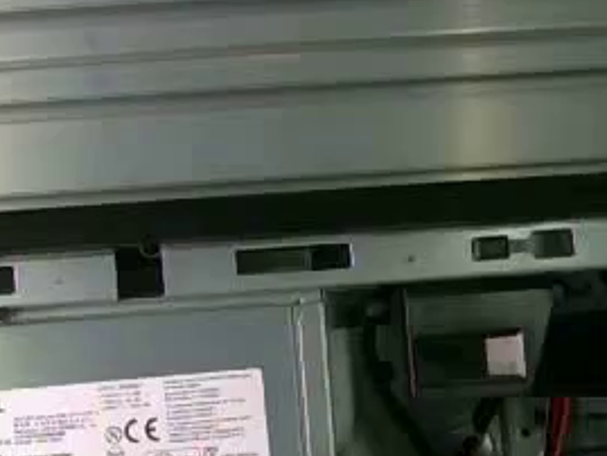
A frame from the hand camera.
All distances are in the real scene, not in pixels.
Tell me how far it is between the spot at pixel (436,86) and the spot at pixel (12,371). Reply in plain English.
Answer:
Close to 25.6 centimeters.
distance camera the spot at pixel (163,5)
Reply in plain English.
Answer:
The camera is 39.2 centimeters from the spot at pixel (163,5).
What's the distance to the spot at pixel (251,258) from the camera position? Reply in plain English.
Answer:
It's roughly 21.0 centimeters from the lens.
